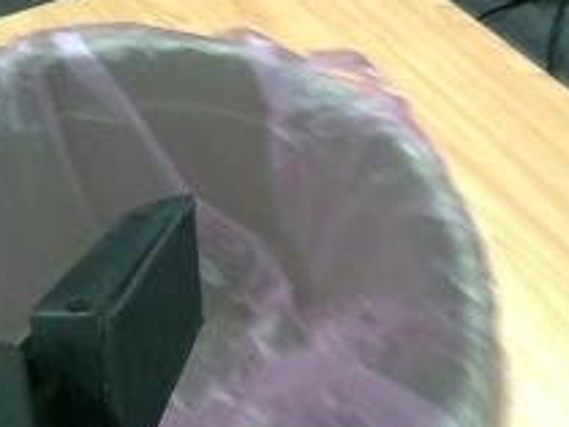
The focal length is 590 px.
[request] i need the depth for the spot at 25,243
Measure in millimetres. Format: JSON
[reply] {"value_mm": 263}
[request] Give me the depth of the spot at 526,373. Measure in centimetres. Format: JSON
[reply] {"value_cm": 36.1}
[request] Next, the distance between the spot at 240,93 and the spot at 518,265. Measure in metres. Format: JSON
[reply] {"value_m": 0.272}
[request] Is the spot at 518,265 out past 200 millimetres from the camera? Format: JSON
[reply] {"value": true}
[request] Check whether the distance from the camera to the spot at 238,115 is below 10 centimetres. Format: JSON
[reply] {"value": false}
